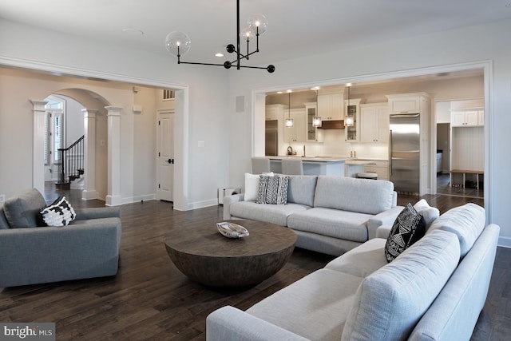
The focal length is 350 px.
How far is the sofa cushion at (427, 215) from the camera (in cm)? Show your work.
Edge pixels: (419, 199), (432, 222)
Real size ~ 18.6 cm
Size in pixels = sqrt((432 - 419)**2 + (222 - 199)**2) = 26 px
Depth = focal length * real size / size in pixels = 350 * 18.6 / 26 = 250.4 cm
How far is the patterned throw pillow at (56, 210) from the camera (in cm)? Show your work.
Edge pixels: (44, 225), (71, 205)
Real size ~ 32.1 cm
Size in pixels = sqrt((71 - 44)**2 + (225 - 205)**2) = 34 px
Depth = focal length * real size / size in pixels = 350 * 32.1 / 34 = 330.4 cm
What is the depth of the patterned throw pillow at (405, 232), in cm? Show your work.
Edge pixels: (423, 215), (384, 254)
Real size ~ 36.3 cm
Size in pixels = sqrt((423 - 384)**2 + (254 - 215)**2) = 55 px
Depth = focal length * real size / size in pixels = 350 * 36.3 / 55 = 231.0 cm
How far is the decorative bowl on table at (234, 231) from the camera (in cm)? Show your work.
Edge pixels: (217, 228), (248, 232)
Real size ~ 29.3 cm
Size in pixels = sqrt((248 - 217)**2 + (232 - 228)**2) = 31 px
Depth = focal length * real size / size in pixels = 350 * 29.3 / 31 = 330.8 cm
